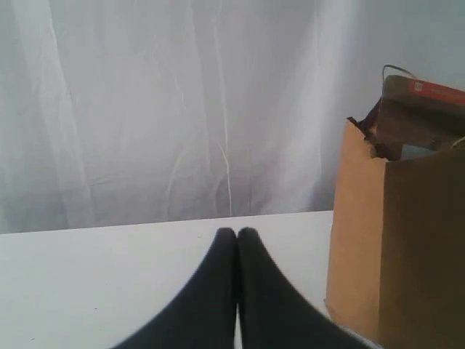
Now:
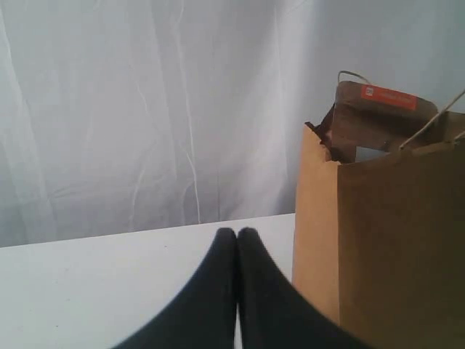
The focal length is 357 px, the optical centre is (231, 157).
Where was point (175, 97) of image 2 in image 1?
[211, 91]
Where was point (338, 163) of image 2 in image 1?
[386, 160]
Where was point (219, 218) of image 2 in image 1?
[250, 212]
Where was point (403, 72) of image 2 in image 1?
[449, 67]
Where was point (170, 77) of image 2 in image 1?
[206, 70]
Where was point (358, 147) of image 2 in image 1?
[404, 145]
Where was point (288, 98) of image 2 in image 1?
[325, 93]
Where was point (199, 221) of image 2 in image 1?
[230, 214]
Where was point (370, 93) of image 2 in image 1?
[420, 88]
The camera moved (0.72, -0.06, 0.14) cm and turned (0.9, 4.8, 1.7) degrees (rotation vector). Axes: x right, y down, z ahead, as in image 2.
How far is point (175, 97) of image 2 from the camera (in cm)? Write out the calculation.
Match in image 1: (211, 91)
Lens distortion: small
With the camera's turn undone = (211, 91) rotated by (-0.9, -4.8, -1.7) degrees = (179, 97)
Parallax in x = 179 - 175 = 4 px, too small to triangulate
Depth by eye ~ 73.1 cm
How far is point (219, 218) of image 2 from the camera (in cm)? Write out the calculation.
Match in image 1: (250, 212)
Lens distortion: small
With the camera's turn undone = (250, 212) rotated by (-0.9, -4.8, -1.7) degrees = (222, 218)
Parallax in x = 222 - 219 = 3 px, too small to triangulate
Depth by eye ~ 82.8 cm
